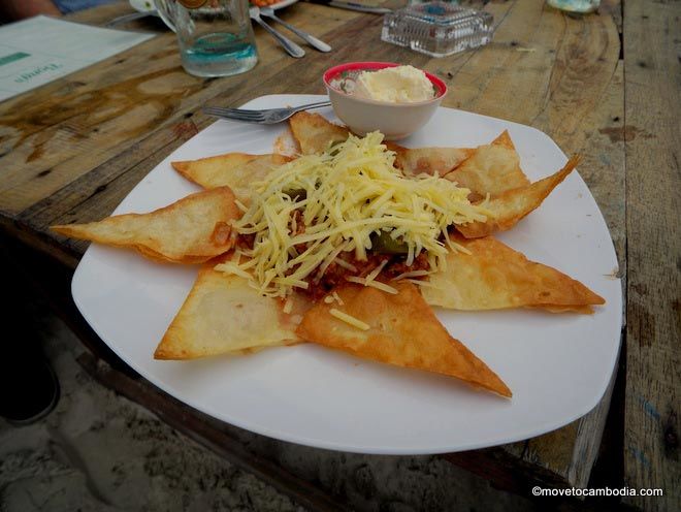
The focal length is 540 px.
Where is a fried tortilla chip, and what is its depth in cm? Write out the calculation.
Position in the image: (395, 334)
Edges: (315, 306), (509, 390)
Span in pixels = sqrt((509 - 315)**2 + (390 - 306)**2) = 211 px
Real span ~ 9.4 cm
Depth = focal length * real span / span in pixels = 540 * 9.4 / 211 = 24.1 cm
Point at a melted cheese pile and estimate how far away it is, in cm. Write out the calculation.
Position in the image: (342, 215)
Edges: (216, 266), (467, 190)
Span in pixels = sqrt((467 - 216)**2 + (266 - 190)**2) = 262 px
Real span ~ 13.9 cm
Depth = focal length * real span / span in pixels = 540 * 13.9 / 262 = 28.6 cm
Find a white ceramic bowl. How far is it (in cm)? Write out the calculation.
Position in the image: (380, 109)
Edges: (328, 93), (431, 116)
Span in pixels = sqrt((431 - 328)**2 + (116 - 93)**2) = 106 px
Real span ~ 7.2 cm
Depth = focal length * real span / span in pixels = 540 * 7.2 / 106 = 36.7 cm
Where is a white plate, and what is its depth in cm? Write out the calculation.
Position in the image: (369, 388)
Edges: (80, 310), (617, 326)
Span in pixels = sqrt((617 - 80)**2 + (326 - 310)**2) = 537 px
Real span ~ 23.0 cm
Depth = focal length * real span / span in pixels = 540 * 23.0 / 537 = 23.1 cm
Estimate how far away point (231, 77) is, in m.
0.517
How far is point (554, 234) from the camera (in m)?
0.292
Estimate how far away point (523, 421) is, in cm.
20.7
